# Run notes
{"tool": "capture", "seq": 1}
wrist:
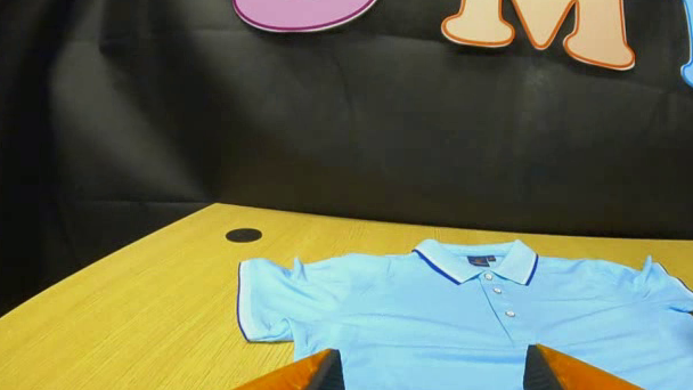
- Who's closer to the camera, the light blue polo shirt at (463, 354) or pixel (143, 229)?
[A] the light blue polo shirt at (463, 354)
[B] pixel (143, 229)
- A
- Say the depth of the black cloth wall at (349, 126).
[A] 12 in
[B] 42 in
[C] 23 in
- C
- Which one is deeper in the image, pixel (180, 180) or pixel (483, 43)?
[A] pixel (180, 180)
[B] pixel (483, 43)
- A
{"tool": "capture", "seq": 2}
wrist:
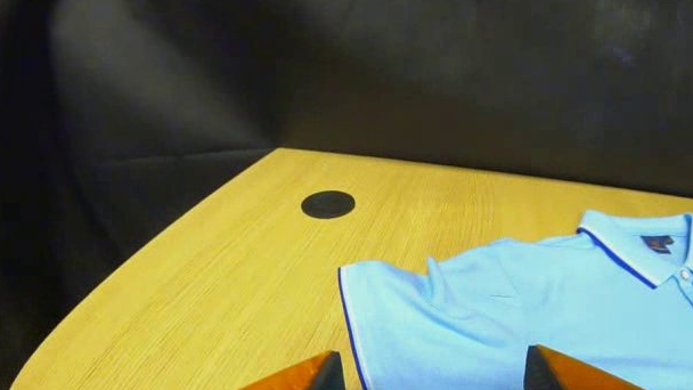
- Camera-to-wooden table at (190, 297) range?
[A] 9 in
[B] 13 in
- A
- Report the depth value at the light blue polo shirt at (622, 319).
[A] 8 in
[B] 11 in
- A
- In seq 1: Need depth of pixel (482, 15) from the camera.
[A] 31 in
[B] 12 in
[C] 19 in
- C
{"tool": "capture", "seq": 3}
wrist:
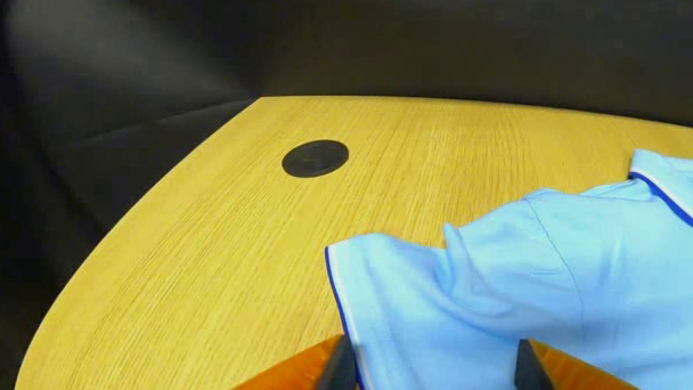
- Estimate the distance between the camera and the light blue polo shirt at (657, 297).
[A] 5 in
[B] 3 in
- A
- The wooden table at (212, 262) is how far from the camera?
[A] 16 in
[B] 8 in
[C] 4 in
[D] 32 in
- B
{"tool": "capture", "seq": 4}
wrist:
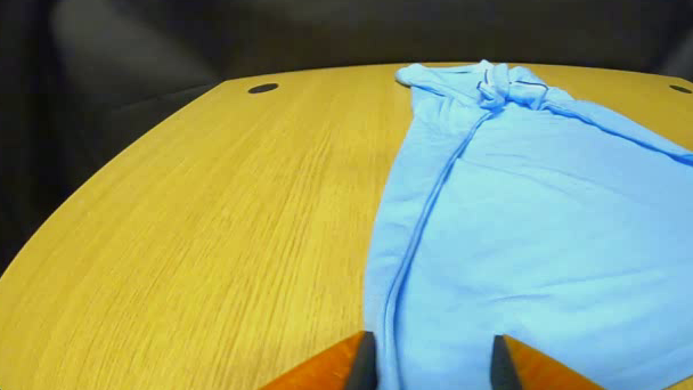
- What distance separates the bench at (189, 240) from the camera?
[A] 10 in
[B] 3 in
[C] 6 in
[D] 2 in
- A
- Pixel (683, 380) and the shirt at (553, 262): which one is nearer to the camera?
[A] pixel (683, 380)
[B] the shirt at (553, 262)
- A
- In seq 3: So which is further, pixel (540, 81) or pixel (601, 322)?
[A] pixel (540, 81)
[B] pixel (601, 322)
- A
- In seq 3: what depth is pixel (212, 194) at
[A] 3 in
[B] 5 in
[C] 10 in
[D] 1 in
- C
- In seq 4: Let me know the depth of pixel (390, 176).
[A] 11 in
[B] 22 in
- A
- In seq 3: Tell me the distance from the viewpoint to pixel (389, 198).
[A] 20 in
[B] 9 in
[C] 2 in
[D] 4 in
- B
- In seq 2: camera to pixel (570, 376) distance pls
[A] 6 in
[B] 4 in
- B
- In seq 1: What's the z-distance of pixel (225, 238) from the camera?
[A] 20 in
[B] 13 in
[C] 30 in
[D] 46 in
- A
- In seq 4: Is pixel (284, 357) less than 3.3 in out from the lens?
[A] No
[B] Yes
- A
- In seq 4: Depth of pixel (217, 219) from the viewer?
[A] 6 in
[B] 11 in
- B
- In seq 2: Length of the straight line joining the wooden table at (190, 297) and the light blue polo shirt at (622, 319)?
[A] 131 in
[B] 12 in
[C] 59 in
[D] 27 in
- B
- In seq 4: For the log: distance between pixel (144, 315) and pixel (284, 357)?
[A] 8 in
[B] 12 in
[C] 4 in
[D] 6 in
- C
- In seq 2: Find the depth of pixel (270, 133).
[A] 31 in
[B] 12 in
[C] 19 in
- C
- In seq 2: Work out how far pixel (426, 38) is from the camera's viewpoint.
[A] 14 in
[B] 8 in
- A
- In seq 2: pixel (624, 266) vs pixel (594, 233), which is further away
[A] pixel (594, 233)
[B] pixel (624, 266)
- A
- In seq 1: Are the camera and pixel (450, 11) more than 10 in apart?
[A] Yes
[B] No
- A
